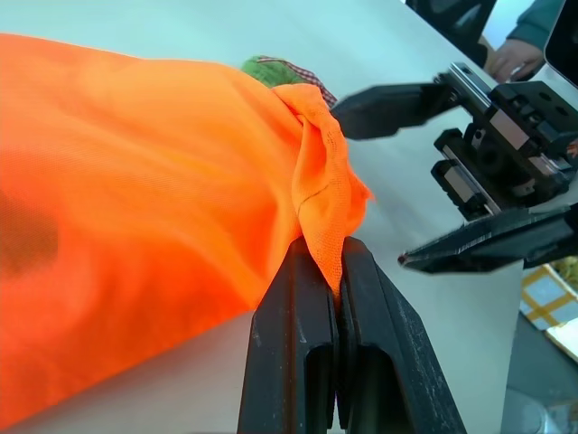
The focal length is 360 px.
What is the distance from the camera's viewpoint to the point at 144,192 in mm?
123

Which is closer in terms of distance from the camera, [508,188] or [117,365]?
[117,365]

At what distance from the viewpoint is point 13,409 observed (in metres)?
0.097

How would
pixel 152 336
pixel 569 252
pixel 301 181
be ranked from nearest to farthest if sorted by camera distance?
pixel 301 181
pixel 152 336
pixel 569 252

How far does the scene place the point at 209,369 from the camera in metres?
0.120

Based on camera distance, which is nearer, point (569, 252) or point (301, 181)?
point (301, 181)

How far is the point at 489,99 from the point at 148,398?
0.182m

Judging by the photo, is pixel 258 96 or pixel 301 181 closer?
pixel 301 181

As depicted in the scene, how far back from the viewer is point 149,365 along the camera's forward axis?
11.4 cm

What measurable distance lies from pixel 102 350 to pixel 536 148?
17.8cm

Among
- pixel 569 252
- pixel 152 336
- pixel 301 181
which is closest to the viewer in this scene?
pixel 301 181

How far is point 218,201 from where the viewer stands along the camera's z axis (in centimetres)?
12.2

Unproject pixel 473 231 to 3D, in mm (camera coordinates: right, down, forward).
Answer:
(67, 5, 129)

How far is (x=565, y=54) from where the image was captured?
0.155 meters

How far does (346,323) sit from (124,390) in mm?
82

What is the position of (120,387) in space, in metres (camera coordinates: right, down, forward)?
(-0.051, 0.052, 0.108)

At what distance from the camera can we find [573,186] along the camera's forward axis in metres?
0.143

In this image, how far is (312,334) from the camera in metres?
0.062

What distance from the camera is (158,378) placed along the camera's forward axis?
11.3cm

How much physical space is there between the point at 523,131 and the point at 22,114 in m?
0.204

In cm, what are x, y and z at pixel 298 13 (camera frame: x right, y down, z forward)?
(1.1, -21.4, 36.8)

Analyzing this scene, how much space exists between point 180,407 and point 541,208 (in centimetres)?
15.1

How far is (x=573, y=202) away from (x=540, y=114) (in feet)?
0.125
